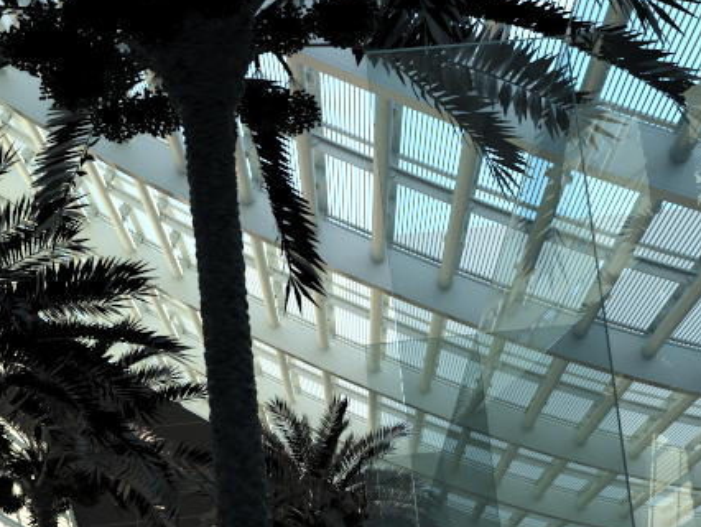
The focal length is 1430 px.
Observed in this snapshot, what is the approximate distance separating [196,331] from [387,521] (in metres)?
23.2

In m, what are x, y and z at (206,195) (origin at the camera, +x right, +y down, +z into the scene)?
(-0.70, -0.32, 7.15)

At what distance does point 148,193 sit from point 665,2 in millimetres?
19422

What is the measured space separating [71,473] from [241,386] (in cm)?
1222

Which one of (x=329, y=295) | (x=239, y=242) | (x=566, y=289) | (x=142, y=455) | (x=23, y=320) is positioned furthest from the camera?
(x=329, y=295)

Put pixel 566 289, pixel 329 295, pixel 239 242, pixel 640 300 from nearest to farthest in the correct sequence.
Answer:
1. pixel 640 300
2. pixel 566 289
3. pixel 239 242
4. pixel 329 295

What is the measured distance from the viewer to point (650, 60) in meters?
2.81

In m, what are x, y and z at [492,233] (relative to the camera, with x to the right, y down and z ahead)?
(0.35, -0.07, 3.52)

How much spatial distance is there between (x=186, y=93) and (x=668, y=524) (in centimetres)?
479

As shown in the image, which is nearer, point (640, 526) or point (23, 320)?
point (640, 526)

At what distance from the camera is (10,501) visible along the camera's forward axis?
18101 mm

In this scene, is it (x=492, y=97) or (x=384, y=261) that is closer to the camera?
(x=492, y=97)

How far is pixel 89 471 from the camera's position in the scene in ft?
59.0

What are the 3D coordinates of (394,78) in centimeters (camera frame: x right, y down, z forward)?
(11, -45, 365)

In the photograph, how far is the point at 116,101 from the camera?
25.3 ft

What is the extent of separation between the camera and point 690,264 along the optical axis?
262 centimetres

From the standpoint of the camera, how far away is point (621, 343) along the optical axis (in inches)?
129

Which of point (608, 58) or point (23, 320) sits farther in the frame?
point (23, 320)

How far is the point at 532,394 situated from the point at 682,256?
0.81 meters

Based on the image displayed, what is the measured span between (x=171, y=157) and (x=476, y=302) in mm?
16564

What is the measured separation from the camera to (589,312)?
3460 millimetres

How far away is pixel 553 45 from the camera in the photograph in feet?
12.1

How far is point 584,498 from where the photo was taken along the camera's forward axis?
3.32 metres
